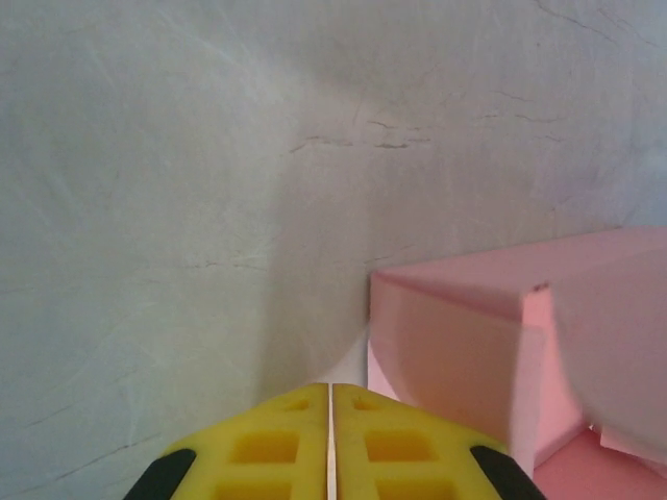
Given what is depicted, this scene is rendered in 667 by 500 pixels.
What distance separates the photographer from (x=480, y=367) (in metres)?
0.07

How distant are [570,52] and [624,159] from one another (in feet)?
0.21

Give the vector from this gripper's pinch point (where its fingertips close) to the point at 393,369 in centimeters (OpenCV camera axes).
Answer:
(1.5, -0.8, 0.2)

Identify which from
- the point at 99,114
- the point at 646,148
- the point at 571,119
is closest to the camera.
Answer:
the point at 99,114

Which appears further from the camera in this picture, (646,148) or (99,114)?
(646,148)

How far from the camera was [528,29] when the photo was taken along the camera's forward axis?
0.12 m

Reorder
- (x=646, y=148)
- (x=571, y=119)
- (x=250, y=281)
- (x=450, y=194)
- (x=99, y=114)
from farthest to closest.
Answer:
(x=646, y=148) → (x=571, y=119) → (x=450, y=194) → (x=250, y=281) → (x=99, y=114)

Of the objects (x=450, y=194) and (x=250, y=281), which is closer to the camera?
(x=250, y=281)

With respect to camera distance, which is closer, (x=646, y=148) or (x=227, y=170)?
(x=227, y=170)

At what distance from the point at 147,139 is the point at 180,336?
3.6cm

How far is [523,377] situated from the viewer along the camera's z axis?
6.6 centimetres

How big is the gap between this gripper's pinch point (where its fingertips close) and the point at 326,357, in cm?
1.1

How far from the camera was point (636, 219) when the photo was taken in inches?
7.37

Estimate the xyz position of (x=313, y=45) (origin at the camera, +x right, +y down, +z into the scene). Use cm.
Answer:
(-0.3, -4.0, 7.9)

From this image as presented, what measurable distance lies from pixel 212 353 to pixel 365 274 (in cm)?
4.0

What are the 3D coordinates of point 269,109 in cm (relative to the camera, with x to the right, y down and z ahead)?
(-1.1, -2.7, 7.7)

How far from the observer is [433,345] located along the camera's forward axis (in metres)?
0.08

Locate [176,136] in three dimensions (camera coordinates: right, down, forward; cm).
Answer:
(-2.5, -1.9, 6.9)

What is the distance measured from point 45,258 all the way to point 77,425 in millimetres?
29

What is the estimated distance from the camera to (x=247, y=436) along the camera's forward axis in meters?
0.07

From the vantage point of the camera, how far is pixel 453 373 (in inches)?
3.01

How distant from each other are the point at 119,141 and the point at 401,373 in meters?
0.07

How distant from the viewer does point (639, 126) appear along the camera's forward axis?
0.17m

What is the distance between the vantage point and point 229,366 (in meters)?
0.08

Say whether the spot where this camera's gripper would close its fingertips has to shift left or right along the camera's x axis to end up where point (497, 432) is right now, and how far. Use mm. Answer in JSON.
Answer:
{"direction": "right", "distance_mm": 28}

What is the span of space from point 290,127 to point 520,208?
87 mm

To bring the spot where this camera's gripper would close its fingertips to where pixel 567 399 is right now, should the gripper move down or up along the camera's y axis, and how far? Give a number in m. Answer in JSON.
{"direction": "down", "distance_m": 0.029}
